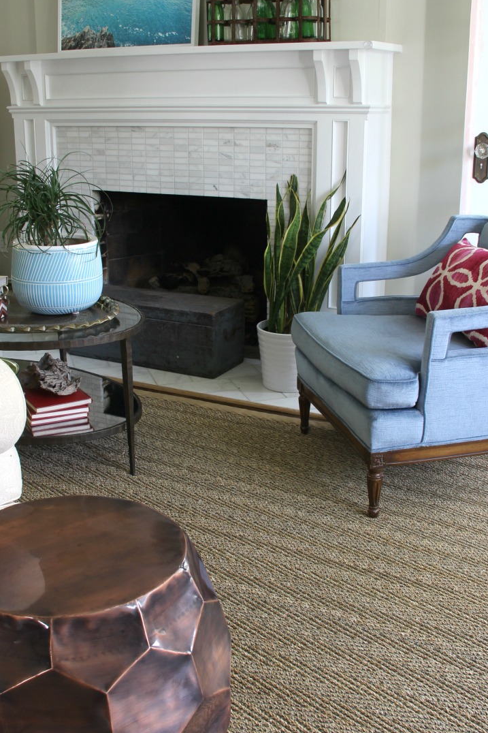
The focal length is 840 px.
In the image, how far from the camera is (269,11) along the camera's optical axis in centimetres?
339

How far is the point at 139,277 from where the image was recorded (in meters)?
4.42

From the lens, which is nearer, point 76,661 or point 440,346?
point 76,661

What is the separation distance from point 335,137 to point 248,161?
433 millimetres

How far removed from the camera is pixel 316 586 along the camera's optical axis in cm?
208

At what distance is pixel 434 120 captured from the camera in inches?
135

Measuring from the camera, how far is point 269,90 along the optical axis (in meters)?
3.49

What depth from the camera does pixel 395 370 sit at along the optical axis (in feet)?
7.61

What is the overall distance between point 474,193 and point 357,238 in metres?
0.50

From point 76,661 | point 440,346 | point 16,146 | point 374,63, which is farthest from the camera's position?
point 16,146

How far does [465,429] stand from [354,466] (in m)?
0.47

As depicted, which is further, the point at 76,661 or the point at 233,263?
the point at 233,263

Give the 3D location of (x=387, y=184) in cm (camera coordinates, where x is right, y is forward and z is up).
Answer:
(61, 355, 77)

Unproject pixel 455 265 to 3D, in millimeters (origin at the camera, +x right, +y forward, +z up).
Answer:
(669, 2650, 320)

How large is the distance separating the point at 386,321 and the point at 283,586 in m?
1.10

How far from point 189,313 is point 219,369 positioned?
0.94ft

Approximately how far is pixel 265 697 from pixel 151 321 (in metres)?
2.29

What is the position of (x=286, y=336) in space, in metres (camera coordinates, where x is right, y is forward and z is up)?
(0.17, 3.46, 0.12)

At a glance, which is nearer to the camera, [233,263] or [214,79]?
[214,79]

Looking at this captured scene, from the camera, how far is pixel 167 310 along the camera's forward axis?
369 cm

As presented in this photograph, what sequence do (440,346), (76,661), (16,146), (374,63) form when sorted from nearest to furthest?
1. (76,661)
2. (440,346)
3. (374,63)
4. (16,146)

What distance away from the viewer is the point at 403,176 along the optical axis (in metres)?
3.54

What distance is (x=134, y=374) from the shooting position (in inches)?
148
